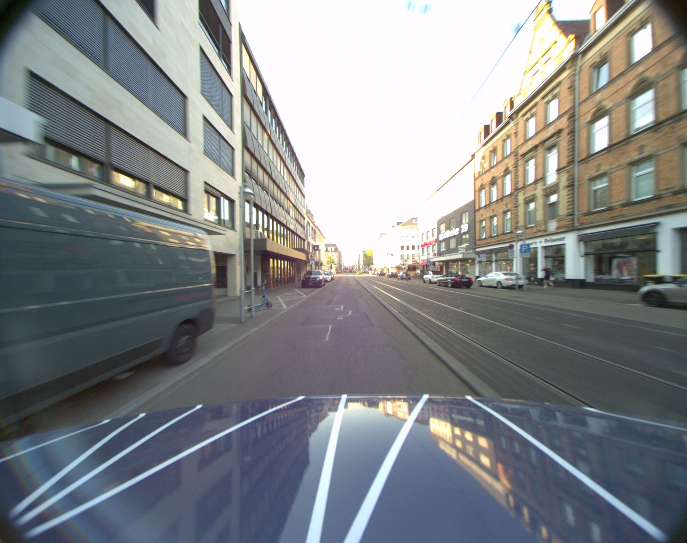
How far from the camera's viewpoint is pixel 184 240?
168 inches

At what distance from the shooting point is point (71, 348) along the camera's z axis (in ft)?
8.11

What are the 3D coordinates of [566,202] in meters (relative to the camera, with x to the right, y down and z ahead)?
(16.33, -5.27, 17.82)

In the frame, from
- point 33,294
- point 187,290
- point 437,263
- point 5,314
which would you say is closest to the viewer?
point 5,314

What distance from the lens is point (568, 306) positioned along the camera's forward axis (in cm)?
1060

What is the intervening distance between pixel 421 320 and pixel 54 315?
24.0ft

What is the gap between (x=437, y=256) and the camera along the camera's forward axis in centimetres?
4267

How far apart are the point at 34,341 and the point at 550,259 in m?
26.9

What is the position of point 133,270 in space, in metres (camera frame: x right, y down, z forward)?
(-2.80, -0.05, 3.20)

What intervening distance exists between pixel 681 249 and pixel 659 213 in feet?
6.71

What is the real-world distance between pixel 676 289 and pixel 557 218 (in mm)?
11352

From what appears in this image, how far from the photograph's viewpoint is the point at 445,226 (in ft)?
132

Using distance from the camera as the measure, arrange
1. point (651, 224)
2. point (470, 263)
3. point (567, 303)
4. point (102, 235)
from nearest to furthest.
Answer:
point (102, 235)
point (567, 303)
point (651, 224)
point (470, 263)

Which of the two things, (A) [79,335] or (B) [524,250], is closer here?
(A) [79,335]

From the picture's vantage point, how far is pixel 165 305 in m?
3.69

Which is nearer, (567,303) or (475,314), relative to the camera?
(475,314)

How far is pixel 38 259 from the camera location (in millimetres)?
2211

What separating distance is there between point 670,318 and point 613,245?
12.7 meters

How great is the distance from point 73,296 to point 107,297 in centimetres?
36

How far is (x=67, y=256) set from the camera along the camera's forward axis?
244 centimetres

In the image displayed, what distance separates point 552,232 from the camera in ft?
61.3

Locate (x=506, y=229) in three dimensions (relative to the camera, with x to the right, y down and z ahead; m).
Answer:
(16.84, -4.62, 25.16)

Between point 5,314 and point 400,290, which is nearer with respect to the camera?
point 5,314
